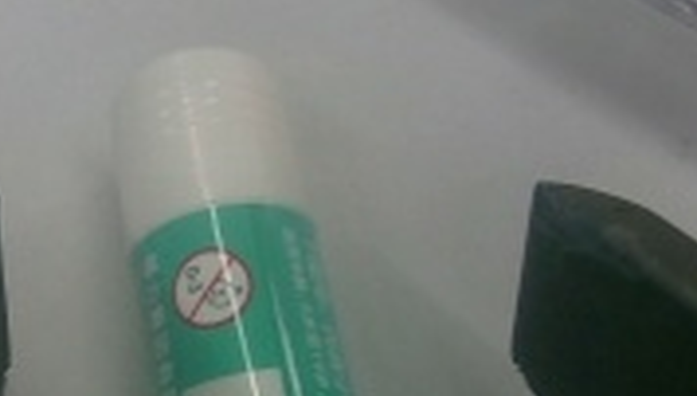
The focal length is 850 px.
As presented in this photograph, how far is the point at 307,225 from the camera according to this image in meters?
0.109

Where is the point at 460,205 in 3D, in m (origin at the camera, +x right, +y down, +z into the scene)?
(0.016, 0.001, 0.134)

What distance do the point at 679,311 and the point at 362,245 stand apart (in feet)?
0.184

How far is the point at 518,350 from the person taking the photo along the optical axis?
11.9 centimetres

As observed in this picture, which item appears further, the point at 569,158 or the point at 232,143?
the point at 569,158

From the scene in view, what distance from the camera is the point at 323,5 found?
153 millimetres

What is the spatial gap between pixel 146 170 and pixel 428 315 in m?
0.046

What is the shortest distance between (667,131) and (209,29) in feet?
0.249

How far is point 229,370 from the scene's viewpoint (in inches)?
3.67

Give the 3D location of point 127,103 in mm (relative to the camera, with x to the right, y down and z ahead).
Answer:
(-31, -13, 115)

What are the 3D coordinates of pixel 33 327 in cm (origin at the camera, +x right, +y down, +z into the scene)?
(-4.7, 1.9, 12.0)

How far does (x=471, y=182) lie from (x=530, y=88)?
21mm

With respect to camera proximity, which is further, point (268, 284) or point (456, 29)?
point (456, 29)

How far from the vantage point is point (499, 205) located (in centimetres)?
13.5

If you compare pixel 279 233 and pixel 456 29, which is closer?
pixel 279 233

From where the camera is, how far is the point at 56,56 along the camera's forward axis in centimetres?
14.4

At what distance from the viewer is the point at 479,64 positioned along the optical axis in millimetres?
148

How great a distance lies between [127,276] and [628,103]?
0.084 metres

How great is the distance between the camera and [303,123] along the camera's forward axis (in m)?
0.140

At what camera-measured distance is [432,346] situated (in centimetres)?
12.3
